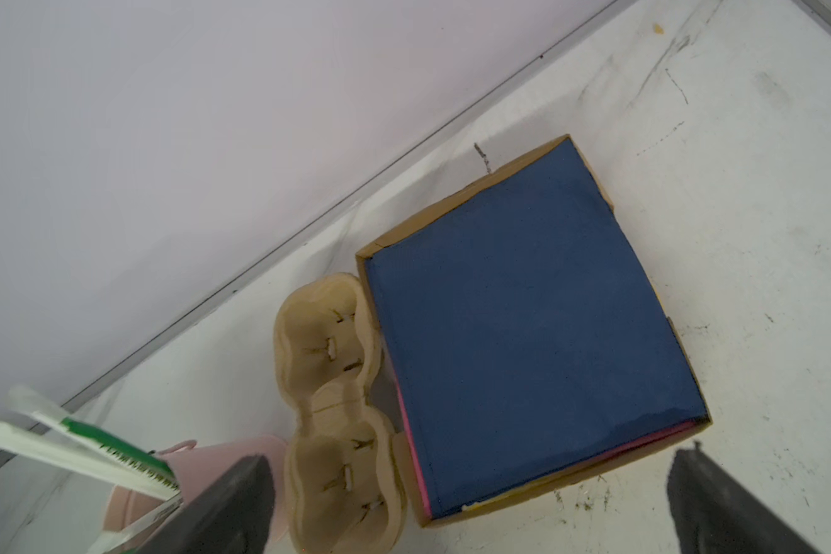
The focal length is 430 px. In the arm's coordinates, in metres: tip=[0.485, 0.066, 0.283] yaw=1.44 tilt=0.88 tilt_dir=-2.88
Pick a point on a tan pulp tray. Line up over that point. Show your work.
Tan pulp tray: at (341, 476)
Spot straight below the gripper: (601, 414)
Gap right in the image ≈ -0.228 m
Gap up in the image ≈ -0.052 m
Image right, in the arm's axes = (cos(yaw), sin(yaw)) = (cos(1.44), sin(1.44)) = (0.130, 0.991)
Image up, in the arm's axes = (-sin(yaw), cos(yaw)) = (-0.991, 0.130)
Move = gap right · image right + gap up · image up = -0.228 · (0.130, 0.991) + (-0.052) · (-0.991, 0.130) = (0.022, -0.233) m
Target = tip + move = (0.485, 0.066) + (0.022, -0.233) = (0.507, -0.167) m
Distance to move = √(0.022² + (-0.233)²) = 0.234 m
Lined up already (within 0.02 m)? 0.234 ≥ 0.02, so no
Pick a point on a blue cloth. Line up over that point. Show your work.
Blue cloth: at (542, 368)
Spot straight below the gripper: (601, 414)
Gap right in the image ≈ -0.038 m
Gap up in the image ≈ 0.028 m
Image right, in the arm's axes = (cos(yaw), sin(yaw)) = (cos(1.44), sin(1.44)) = (0.130, 0.991)
Image up, in the arm's axes = (-sin(yaw), cos(yaw)) = (-0.991, 0.130)
Move = gap right · image right + gap up · image up = -0.038 · (0.130, 0.991) + 0.028 · (-0.991, 0.130) = (-0.033, -0.034) m
Target = tip + move = (0.485, 0.066) + (-0.033, -0.034) = (0.452, 0.032) m
Distance to move = √((-0.033)² + (-0.034)²) = 0.047 m
Lined up already (within 0.02 m)? 0.047 ≥ 0.02, so no
